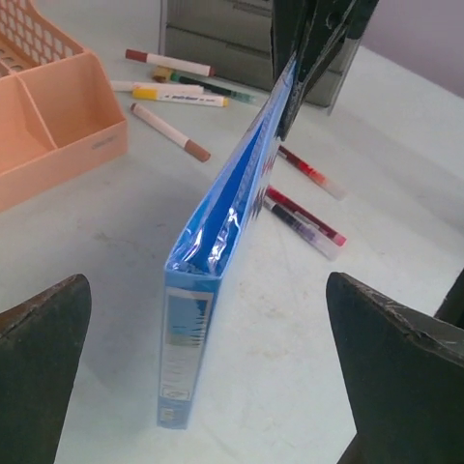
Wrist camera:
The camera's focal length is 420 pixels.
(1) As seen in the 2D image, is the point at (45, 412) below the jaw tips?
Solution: yes
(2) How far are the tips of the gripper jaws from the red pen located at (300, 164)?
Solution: 368mm
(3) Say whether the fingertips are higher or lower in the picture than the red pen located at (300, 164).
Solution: lower
